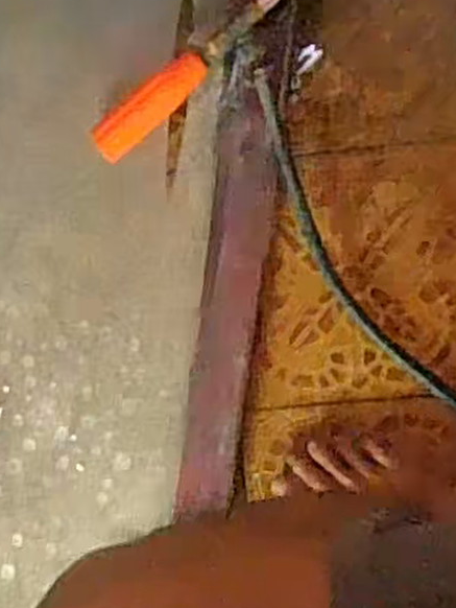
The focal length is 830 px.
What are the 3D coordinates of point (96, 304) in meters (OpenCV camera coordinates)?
(-0.104, 0.001, 0.665)

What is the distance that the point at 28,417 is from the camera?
663 millimetres

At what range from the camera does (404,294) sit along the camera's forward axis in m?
0.65

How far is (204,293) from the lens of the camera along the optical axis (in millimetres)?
655

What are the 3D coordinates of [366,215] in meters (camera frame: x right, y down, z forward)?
(0.109, -0.068, 0.657)

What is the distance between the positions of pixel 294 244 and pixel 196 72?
0.15 metres

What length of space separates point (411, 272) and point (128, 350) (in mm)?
230

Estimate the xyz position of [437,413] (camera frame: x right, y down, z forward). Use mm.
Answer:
(165, 86, 649)

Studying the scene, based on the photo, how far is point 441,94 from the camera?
2.161 feet

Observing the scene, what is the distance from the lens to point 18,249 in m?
0.69

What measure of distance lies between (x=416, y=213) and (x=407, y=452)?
18.8 centimetres

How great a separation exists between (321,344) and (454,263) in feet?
0.40

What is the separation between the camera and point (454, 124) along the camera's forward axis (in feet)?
2.15

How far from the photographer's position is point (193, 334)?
65.5 cm

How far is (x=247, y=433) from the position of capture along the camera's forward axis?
2.146 feet

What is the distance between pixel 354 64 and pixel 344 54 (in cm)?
1.0

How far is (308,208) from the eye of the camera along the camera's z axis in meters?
0.65

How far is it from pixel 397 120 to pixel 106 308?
0.27 metres
